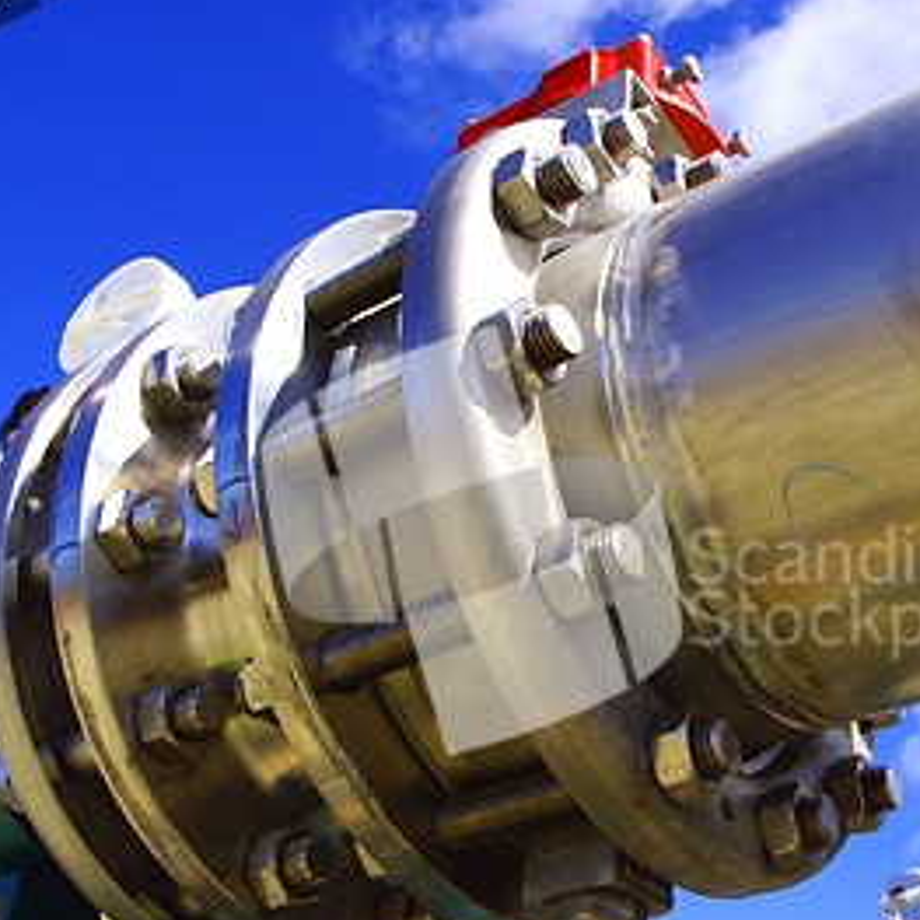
Of the red metal cap @ [596, 75] and the bolt @ [390, 645], the one in front from the camera's view is the bolt.
The width of the nut @ [585, 564] is 3.5 cm.
The width across the bolt @ [390, 645] works out to 2.1 cm.
The estimated depth of the nut @ [585, 564] from the camera is 82.7 cm.
